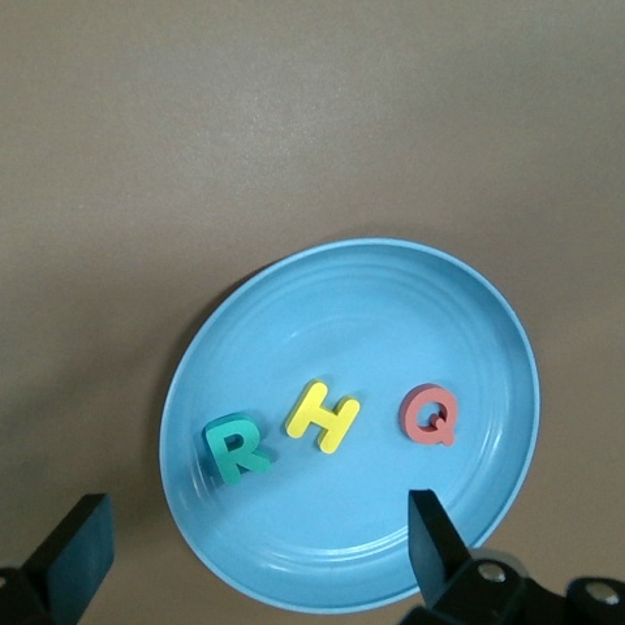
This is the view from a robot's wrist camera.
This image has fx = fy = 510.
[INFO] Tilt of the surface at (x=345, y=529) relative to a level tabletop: 3 degrees
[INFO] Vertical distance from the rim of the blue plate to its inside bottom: 2cm
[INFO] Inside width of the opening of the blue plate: 19cm
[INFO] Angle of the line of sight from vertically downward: 18 degrees
